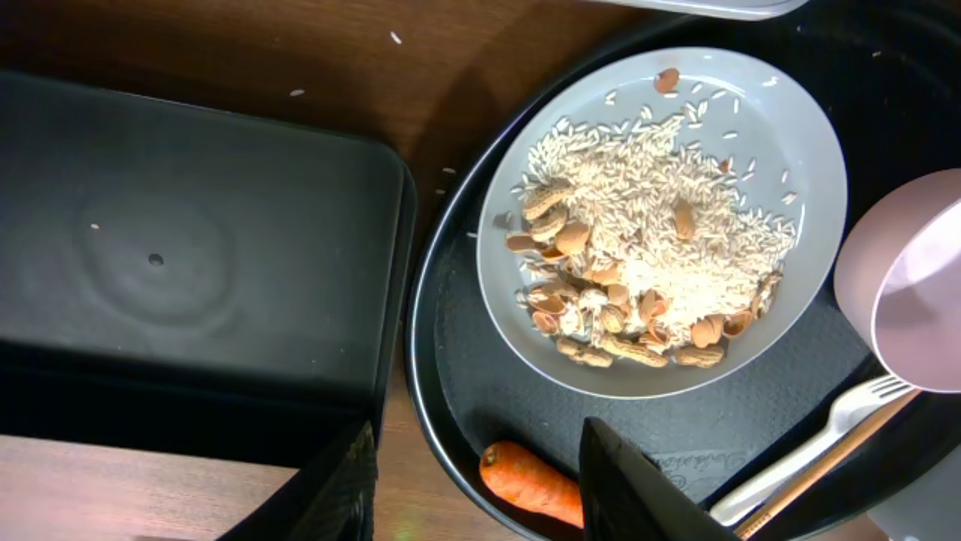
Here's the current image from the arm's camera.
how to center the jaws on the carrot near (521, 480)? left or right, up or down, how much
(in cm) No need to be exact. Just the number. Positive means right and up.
(2, -17)
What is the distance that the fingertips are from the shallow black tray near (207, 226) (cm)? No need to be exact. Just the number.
22
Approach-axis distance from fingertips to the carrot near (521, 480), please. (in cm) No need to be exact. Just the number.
14
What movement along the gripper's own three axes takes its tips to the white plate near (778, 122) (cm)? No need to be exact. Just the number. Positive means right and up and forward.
(14, 3, 17)
